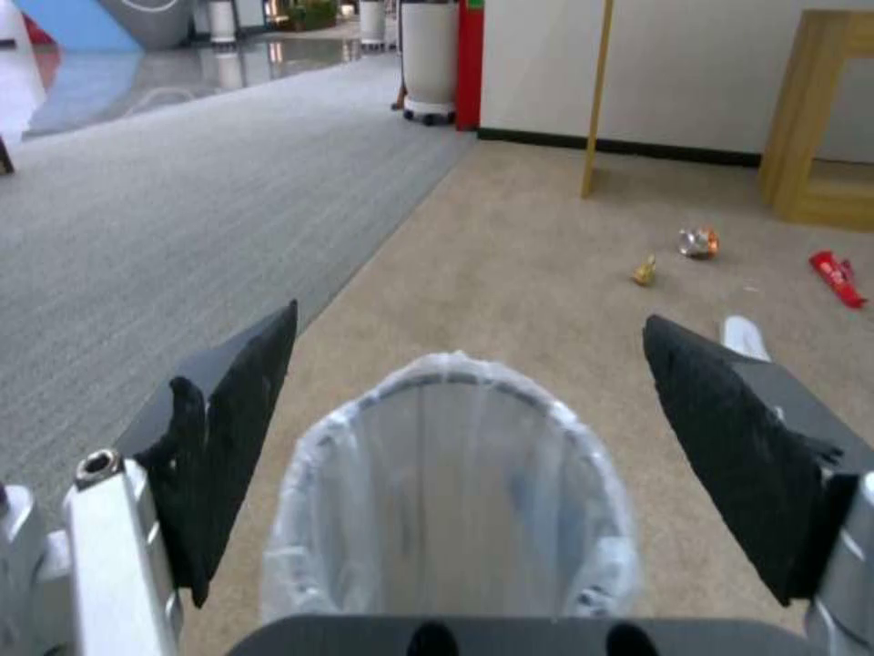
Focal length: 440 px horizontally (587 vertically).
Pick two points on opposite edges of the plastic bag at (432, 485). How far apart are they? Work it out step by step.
True size ~ 23.9 cm
Edges: (281, 488), (620, 483)
Size in pixels = sqrt((620 - 281)**2 + (488 - 483)**2) = 339 px
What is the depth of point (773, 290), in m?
1.111
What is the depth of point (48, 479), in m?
0.681
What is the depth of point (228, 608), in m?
0.529
